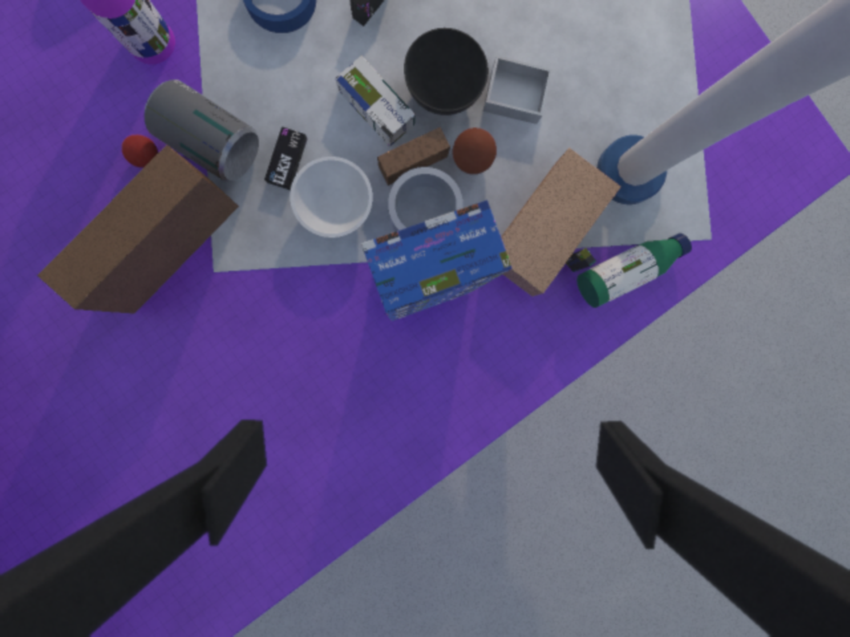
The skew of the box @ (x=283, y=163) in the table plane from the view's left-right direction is 73 deg.
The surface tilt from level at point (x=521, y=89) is 0 deg.
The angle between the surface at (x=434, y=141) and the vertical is 90 deg.
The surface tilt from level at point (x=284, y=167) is 1 deg.
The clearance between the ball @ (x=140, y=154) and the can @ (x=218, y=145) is 1 cm.
